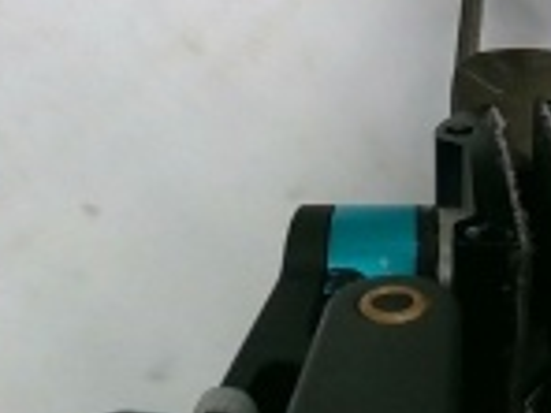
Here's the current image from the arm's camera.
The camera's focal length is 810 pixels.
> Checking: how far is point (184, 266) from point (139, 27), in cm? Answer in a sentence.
Point (184, 266) and point (139, 27) sit about 4.8 cm from each other.
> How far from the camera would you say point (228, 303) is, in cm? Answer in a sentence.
The range from the camera to point (228, 303) is 14.6 cm.
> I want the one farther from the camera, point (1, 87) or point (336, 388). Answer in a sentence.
As for point (1, 87) and point (336, 388), the farther away is point (1, 87).
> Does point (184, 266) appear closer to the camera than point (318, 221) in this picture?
No
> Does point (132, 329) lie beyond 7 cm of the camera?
Yes
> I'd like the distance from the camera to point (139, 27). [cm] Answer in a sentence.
Measured from the camera, point (139, 27) is 16.1 cm away.
